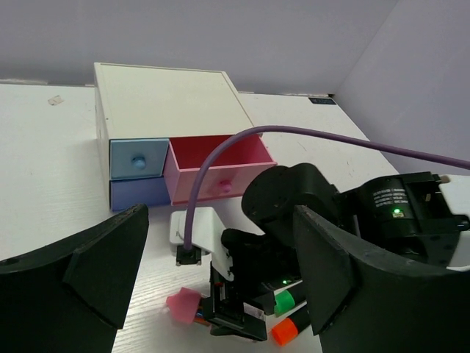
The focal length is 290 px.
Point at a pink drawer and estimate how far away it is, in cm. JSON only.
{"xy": [228, 179], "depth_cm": 41.2}
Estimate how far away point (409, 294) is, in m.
0.051
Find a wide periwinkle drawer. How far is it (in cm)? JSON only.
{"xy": [149, 191], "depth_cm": 46.1}
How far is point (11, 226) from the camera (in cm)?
40.6
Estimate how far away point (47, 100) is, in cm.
58.2
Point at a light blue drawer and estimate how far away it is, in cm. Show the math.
Position in the image: (136, 158)
Edges: (109, 159), (164, 158)
Apparent size = √((164 − 109)² + (159 − 158)²) = 55 px
Physical size ≈ 7.3 cm
Depth = focal length × physical size ÷ apparent size = 290 × 7.3 ÷ 55 = 38.5 cm
